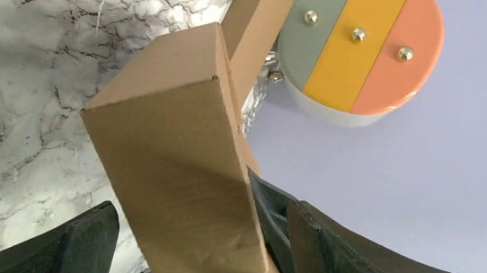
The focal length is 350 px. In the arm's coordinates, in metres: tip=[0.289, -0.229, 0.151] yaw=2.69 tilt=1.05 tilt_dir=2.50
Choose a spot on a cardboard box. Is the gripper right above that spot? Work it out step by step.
Cardboard box: pixel (163, 125)
Where the gripper would land: (201, 207)
Offset right in the image ≈ 0.006 m, after correcting for the viewing angle (in raw pixels, the point is left of the landing spot)
Offset up in the image ≈ 0.037 m
Image right, in the arm's axes = (cos(yaw), sin(yaw)) = (cos(2.69), sin(2.69)) = (-0.900, 0.436)
Image up, in the arm's axes = (-sin(yaw), cos(yaw)) = (-0.436, -0.900)
Move = offset right × image right + offset up × image up = 0.006 × (-0.900, 0.436) + 0.037 × (-0.436, -0.900) = (-0.022, -0.031) m
Goal = tip + move = (0.289, -0.229) + (-0.022, -0.031) = (0.267, -0.260) m
Length of the move = √((-0.022)² + (-0.031)²) = 0.038 m
Lined up (within 0.02 m)? 0.038 ≥ 0.02, so no
